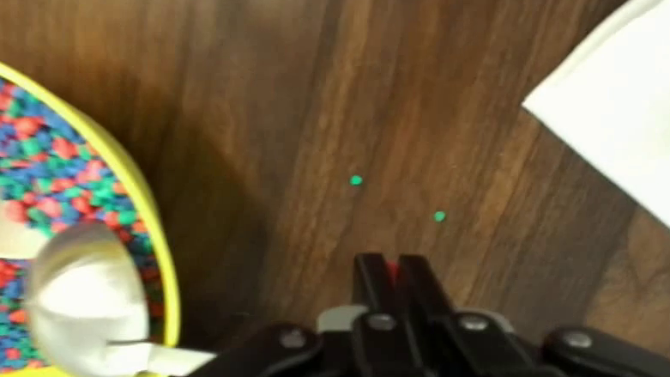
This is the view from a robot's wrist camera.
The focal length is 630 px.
Measured from the camera, is the metal ladle seen at (87, 300) farther than the point at (197, 149)? (yes/no)

No.

Would you say the point at (485, 331) sits under 8 inches away from the camera? (yes/no)

Yes.

For the log: distance between the metal ladle seen at (87, 300) and the point at (197, 149)?

~3.2 inches.

So how far away from us is the point at (27, 111) in this picture?

~8.6 inches.

what is distance of the point at (278, 147) to the camera

~10.3 inches.

Judging from the image, how far is the point at (8, 0) from the point at (571, 256)?

~10.0 inches.

